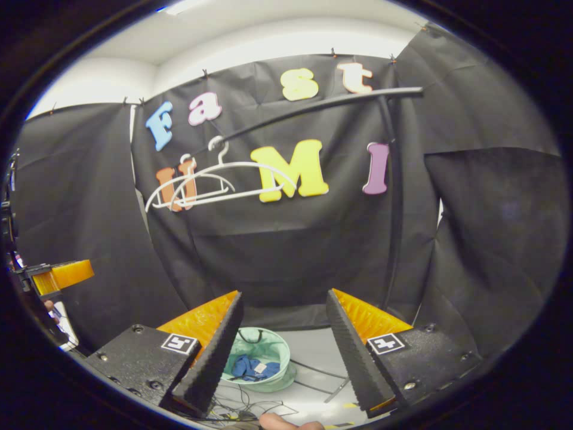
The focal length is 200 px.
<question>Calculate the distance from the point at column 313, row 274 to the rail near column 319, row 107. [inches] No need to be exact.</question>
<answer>41in</answer>
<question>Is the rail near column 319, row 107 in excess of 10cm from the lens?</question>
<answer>Yes</answer>
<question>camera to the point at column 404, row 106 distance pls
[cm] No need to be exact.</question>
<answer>76cm</answer>
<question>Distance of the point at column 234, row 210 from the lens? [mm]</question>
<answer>1013mm</answer>
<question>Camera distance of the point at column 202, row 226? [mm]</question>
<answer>1063mm</answer>
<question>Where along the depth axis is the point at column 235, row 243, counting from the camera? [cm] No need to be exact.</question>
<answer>107cm</answer>
